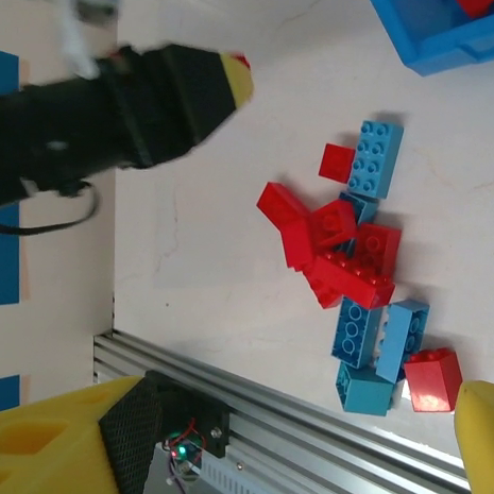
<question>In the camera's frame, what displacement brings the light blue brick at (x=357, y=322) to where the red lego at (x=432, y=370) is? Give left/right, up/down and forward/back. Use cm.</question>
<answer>right by 4.9 / down by 2.5 / back by 6.2</answer>
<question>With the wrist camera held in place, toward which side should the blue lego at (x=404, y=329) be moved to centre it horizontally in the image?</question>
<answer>left</answer>
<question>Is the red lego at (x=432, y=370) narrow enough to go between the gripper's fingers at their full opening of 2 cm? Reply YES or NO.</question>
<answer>NO.</answer>
